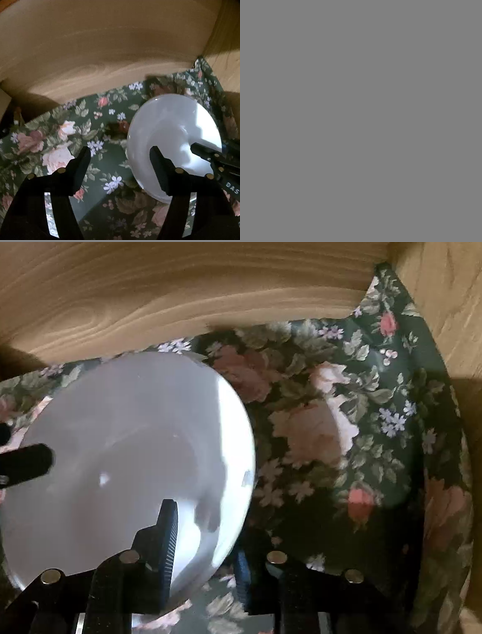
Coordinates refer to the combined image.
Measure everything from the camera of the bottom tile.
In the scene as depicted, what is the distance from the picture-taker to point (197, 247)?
170 mm

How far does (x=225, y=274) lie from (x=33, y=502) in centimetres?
23.4

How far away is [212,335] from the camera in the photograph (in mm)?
233

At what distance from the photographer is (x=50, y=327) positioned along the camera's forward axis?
0.672 ft

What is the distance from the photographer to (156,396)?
168mm

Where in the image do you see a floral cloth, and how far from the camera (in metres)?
[351, 429], 0.157 metres

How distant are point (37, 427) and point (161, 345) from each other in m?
0.144

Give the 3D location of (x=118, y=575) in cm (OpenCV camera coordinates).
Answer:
(-3.5, 4.1, 6.2)

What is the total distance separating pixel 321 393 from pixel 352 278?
0.432 ft

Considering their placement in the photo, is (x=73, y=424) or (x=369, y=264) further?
(x=369, y=264)

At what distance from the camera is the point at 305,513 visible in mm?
132

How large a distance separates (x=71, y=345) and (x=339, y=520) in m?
0.302

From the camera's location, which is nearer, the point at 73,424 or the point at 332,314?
the point at 73,424

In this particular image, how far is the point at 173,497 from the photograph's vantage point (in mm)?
144

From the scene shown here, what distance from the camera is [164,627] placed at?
104mm

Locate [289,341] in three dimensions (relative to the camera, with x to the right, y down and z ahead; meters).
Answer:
(0.045, -0.084, 0.214)

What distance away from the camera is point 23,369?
238 mm

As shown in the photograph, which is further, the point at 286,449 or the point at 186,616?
the point at 286,449
